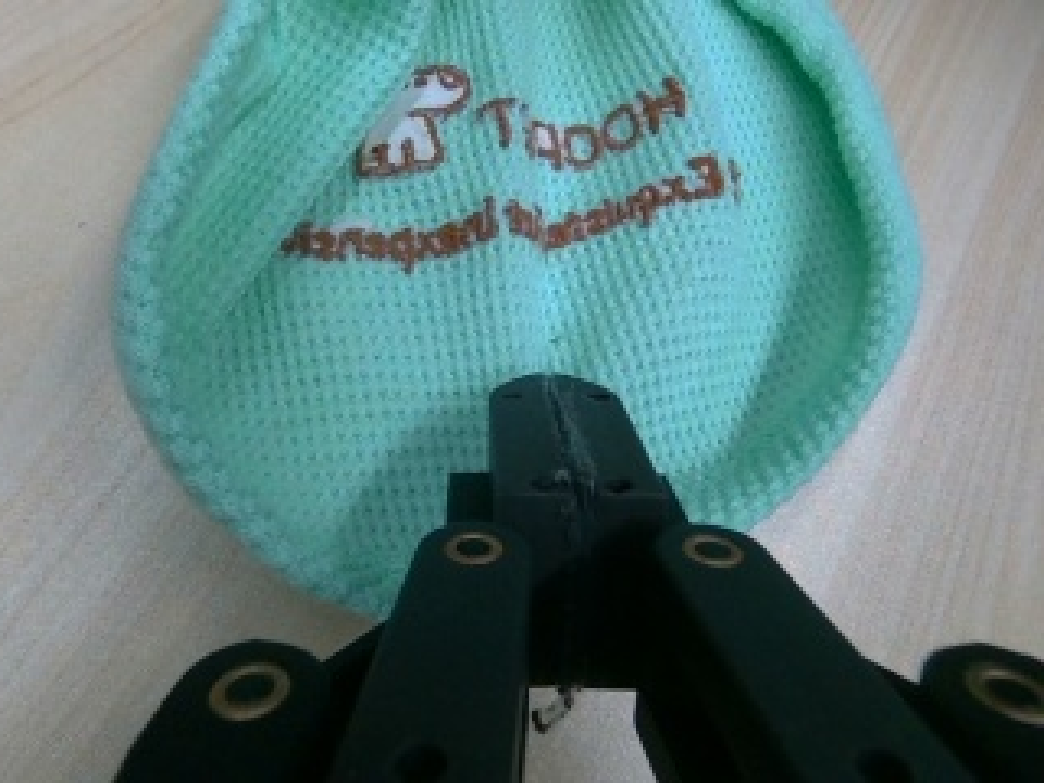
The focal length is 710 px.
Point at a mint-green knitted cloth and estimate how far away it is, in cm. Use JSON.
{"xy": [477, 194], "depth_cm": 10.3}
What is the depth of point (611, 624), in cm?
7.5
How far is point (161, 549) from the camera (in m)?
0.102
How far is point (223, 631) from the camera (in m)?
0.100
